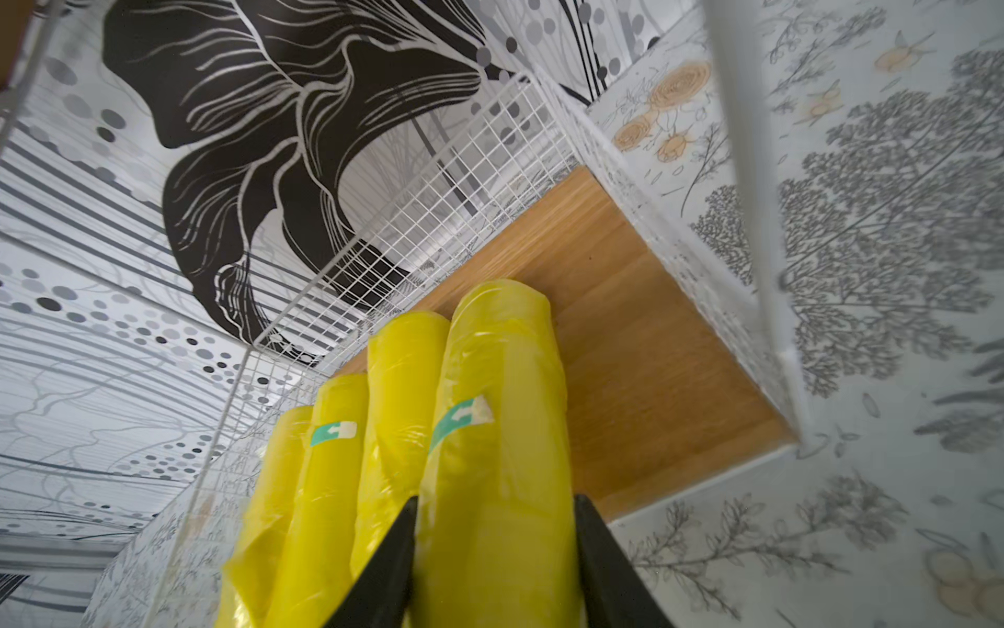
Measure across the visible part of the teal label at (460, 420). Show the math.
Real size ≈ 1.9 cm
Endpoints: (431, 437), (488, 404)
Size in pixels = √((488 − 431)² + (437 − 404)²) = 66 px
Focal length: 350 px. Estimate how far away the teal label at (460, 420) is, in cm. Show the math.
Distance = focal length × real size / size in pixels = 350 × 1.9 / 66 = 10.1 cm
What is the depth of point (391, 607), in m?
0.065
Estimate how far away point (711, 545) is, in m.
0.121
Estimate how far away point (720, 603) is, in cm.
11.4
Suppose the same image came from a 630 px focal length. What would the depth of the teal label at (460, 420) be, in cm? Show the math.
Distance = focal length × real size / size in pixels = 630 × 1.9 / 66 = 18.1 cm
